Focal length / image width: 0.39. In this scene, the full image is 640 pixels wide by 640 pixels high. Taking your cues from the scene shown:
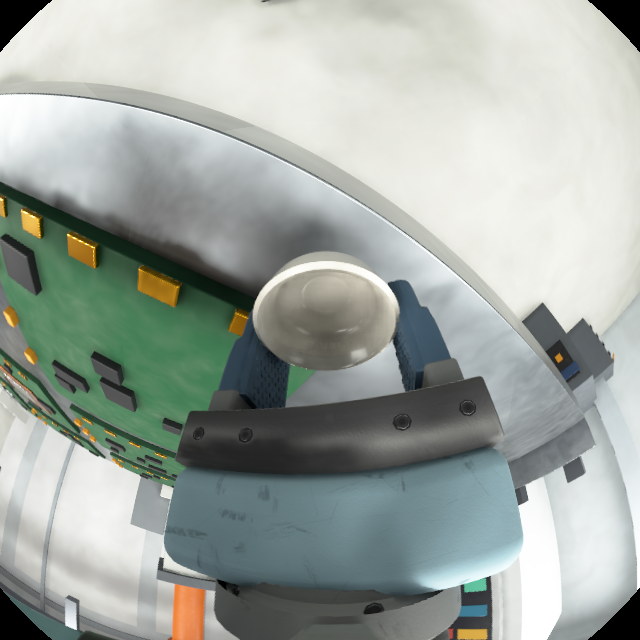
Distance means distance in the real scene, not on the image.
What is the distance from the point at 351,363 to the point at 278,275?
56 millimetres

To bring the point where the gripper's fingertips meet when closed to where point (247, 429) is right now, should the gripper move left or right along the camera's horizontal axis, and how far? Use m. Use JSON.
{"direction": "left", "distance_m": 0.028}

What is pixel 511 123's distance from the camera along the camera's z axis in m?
0.59

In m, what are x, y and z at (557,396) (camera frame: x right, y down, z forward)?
(0.484, 0.156, 0.332)

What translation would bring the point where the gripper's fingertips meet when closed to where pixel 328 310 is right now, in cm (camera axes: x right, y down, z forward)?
(-0.3, -0.5, -0.8)

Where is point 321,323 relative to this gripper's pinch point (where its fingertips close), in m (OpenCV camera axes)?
(-0.007, 0.001, -0.005)

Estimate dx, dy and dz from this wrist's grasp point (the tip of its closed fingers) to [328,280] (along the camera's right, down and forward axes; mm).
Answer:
(-4, -18, -20)

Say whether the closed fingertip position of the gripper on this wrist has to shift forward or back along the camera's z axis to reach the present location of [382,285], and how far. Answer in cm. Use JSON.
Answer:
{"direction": "back", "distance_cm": 4.5}

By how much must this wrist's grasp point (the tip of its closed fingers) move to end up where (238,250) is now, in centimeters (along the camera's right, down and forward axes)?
(-6.2, -4.7, 2.6)

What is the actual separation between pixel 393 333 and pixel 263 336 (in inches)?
2.16

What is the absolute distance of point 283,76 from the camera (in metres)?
0.58

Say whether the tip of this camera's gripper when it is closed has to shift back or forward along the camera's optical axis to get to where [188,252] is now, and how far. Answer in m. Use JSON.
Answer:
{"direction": "forward", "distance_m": 0.025}

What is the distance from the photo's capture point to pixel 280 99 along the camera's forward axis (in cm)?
64.1

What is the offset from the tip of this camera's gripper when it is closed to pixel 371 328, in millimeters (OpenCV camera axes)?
(17, 3, -16)

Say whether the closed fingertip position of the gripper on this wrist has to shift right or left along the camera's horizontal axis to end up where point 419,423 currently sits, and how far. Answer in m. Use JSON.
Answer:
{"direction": "right", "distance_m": 0.017}

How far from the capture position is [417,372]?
75 millimetres

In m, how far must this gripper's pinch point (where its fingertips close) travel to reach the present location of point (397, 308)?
0.04

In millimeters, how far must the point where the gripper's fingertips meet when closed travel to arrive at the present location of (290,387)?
125

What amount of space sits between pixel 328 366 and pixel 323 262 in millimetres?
56

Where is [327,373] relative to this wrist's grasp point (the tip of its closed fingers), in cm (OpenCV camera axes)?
(0.0, 5.3, 11.6)
